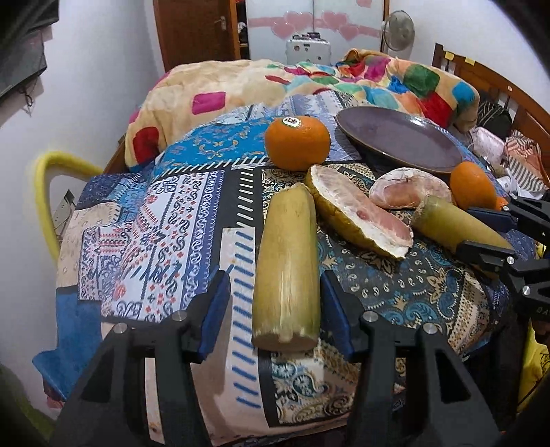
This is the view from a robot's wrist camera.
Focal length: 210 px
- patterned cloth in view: yep
